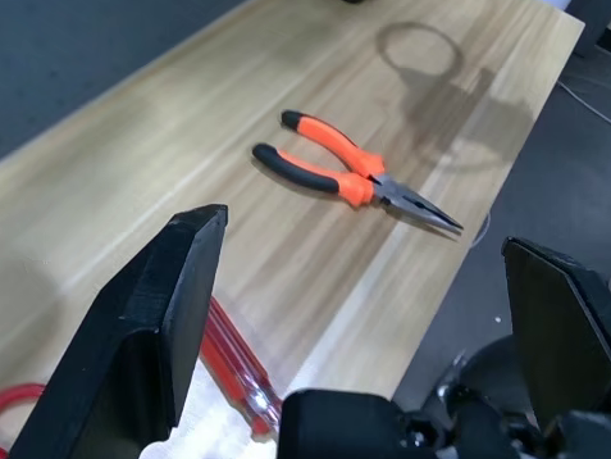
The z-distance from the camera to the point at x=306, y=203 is 38.1 centimeters.
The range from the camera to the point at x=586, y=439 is 6.2 centimeters.
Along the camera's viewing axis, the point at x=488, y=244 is 113.2 centimeters out.
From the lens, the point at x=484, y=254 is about 111.5 centimeters away.
